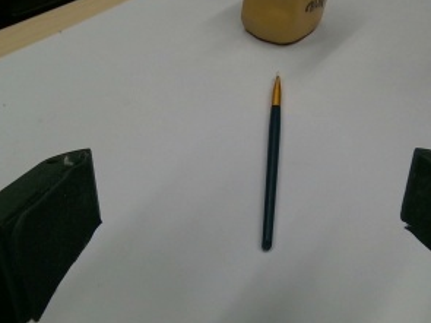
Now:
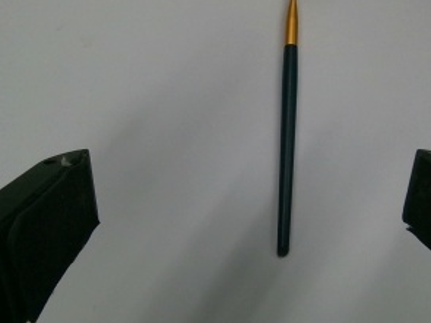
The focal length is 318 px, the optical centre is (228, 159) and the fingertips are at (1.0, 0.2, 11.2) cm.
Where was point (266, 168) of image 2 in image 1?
[253, 185]
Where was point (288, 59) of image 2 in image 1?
[273, 115]
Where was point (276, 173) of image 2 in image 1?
[262, 188]
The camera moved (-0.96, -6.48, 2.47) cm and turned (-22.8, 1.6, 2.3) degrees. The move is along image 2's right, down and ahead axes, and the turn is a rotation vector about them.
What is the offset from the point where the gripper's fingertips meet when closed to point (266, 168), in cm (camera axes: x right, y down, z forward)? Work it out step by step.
Same point in image 1: (253, 185)
Lens distortion: small
Corrected for the turn = (253, 185) rotated by (22.8, -1.6, -2.3) degrees = (243, 54)
Shift in y = 54 - 168 = -114 px
Pixels from centre = 54 - 159 = -105 px
Depth = (focal length * move down - pixels from centre * move ahead) / shift = (318 * (-6.48) - (-105) * 2.47) / (-114) = (-2060.64 - (-259.35)) / (-114) = -1801.29 / (-114) = 15.8 cm
Right of the camera = (x - centre x) * depth / focal length = (266 - 228) * 15.8 / 318 = 1.9 cm
Down from the camera = (y - centre y) * depth / focal length = (168 - 159) * 15.8 / 318 = 0.4 cm
Offset = (right, down, depth) - fingertips = (1.9, 0.4, 15.8) - (1.0, 0.2, 11.2) = (0.9, 0.2, 4.6) cm
Between the fingers? no
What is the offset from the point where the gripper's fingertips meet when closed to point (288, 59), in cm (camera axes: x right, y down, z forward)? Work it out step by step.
Same point in image 1: (273, 115)
Lens distortion: small
Corrected for the turn = (273, 115) rotated by (22.8, -1.6, -2.3) degrees = (265, -31)
Shift in y = -31 - 59 = -90 px
Pixels from centre = -31 - 159 = -190 px
Depth = (focal length * move down - pixels from centre * move ahead) / shift = (318 * (-6.48) - (-190) * 2.47) / (-90) = (-2060.64 - (-469.3)) / (-90) = -1591.34 / (-90) = 17.7 cm
Right of the camera = (x - centre x) * depth / focal length = (288 - 228) * 17.7 / 318 = 3.3 cm
Down from the camera = (y - centre y) * depth / focal length = (59 - 159) * 17.7 / 318 = -5.6 cm
Offset = (right, down, depth) - fingertips = (3.3, -5.6, 17.7) - (1.0, 0.2, 11.2) = (2.3, -5.8, 6.5) cm
Between the fingers? no
